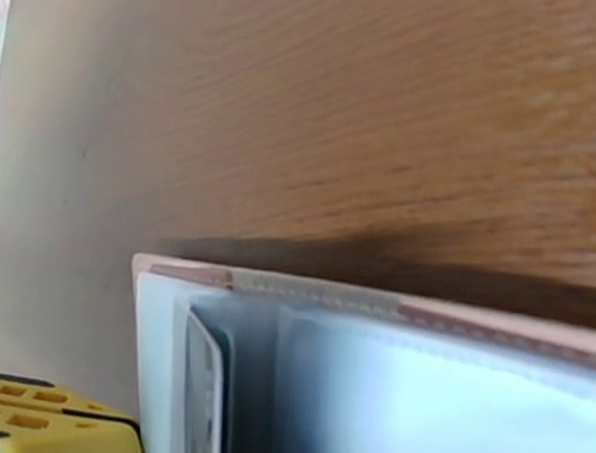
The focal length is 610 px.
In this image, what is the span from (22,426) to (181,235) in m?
0.062

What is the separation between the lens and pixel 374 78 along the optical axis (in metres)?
0.097

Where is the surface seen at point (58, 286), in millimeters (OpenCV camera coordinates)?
(-108, 26, 262)

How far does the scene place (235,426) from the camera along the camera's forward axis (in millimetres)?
108

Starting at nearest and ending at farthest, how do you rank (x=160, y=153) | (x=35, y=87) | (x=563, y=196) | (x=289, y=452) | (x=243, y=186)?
(x=563, y=196) < (x=289, y=452) < (x=243, y=186) < (x=160, y=153) < (x=35, y=87)

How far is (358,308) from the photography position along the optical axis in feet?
0.302

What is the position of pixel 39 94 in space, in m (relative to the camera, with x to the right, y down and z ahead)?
(-0.153, -0.084, 0.339)

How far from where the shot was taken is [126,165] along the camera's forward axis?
7.57 inches

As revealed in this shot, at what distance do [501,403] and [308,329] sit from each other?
3.8cm

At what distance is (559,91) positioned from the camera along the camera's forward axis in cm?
6.8

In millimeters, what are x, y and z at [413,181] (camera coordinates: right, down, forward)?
(17, -7, 89)

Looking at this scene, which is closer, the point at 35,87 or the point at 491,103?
the point at 491,103

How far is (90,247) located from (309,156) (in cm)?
13.8

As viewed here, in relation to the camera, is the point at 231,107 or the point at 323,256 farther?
the point at 231,107

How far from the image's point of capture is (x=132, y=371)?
177 mm

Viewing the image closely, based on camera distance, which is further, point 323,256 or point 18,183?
point 18,183

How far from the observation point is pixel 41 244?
296 mm

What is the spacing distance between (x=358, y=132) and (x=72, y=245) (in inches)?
6.99

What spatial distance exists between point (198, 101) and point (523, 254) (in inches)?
3.98

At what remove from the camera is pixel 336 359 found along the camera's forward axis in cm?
9.1

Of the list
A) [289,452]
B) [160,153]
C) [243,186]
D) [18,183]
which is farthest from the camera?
[18,183]

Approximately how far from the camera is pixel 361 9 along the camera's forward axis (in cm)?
10.0
